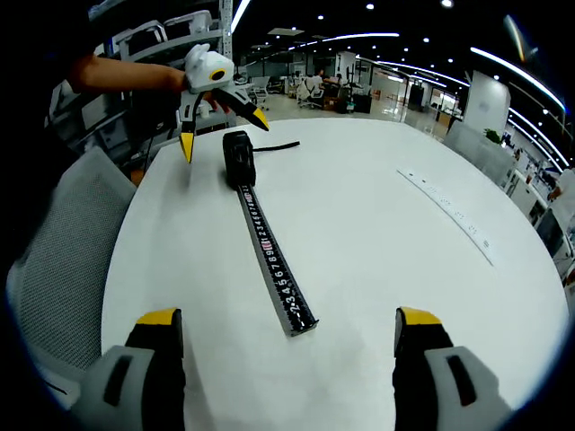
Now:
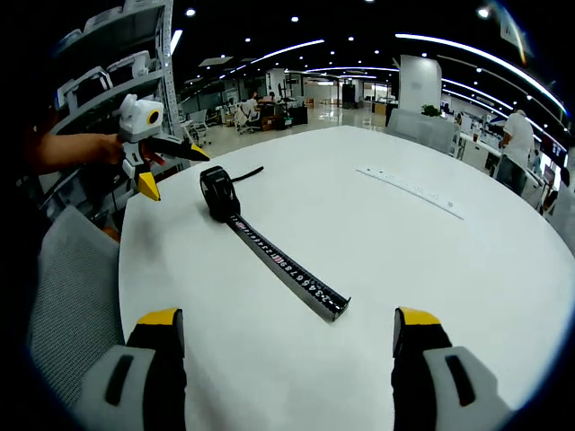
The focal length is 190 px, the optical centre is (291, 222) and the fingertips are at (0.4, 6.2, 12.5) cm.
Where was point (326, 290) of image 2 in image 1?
[299, 299]
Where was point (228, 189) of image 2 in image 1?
[245, 157]
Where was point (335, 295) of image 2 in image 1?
[305, 309]
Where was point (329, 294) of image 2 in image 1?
[300, 304]
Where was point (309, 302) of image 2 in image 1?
[277, 306]
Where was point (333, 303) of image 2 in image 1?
[300, 317]
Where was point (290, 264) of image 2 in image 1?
[276, 255]
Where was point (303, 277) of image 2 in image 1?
[282, 275]
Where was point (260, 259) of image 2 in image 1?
[252, 240]
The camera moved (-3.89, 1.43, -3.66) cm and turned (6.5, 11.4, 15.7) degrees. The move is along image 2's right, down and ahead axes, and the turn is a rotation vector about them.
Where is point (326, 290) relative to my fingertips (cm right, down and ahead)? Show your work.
In image 1: (299, 299)
Lens distortion: small
Without the rotation = (299, 299) rotated by (-6.5, -11.4, -15.7) degrees = (286, 325)
Disparity in x = 286 - 326 = -40 px
Pixels from centre = 286 - 291 = -5 px
Depth = (focal length * move right - pixels from centre * move ahead) / disparity = (190 * (-3.89) - (-5) * (-3.66)) / (-40) = (-739.1 - 18.3) / (-40) = -757.4 / (-40) = 18.9 cm
Right of the camera ≈ 3.7 cm
Down from the camera ≈ 7.2 cm
From the fingertips = (right, down, depth) - fingertips = (3.7, 7.2, 18.9) - (0.4, 6.2, 12.5) = (3.3, 1.0, 6.4) cm
Between the fingers? no
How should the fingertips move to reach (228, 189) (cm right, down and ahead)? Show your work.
In image 1: (245, 157)
Lens distortion: small
Without the rotation = (245, 157) rotated by (-6.5, -11.4, -15.7) degrees = (191, 197)
Disparity in x = 191 - 228 = -37 px
Pixels from centre = 191 - 291 = -100 px
Depth = (focal length * move right - pixels from centre * move ahead) / disparity = (190 * (-3.89) - (-100) * (-3.66)) / (-37) = (-739.1 - 366) / (-37) = -1105.1 / (-37) = 29.9 cm
Right of the camera ≈ -10.4 cm
Down from the camera ≈ -5.3 cm
From the fingertips = (right, down, depth) - fingertips = (-10.4, -5.3, 29.9) - (0.4, 6.2, 12.5) = (-10.8, -11.5, 17.4) cm
Between the fingers? no
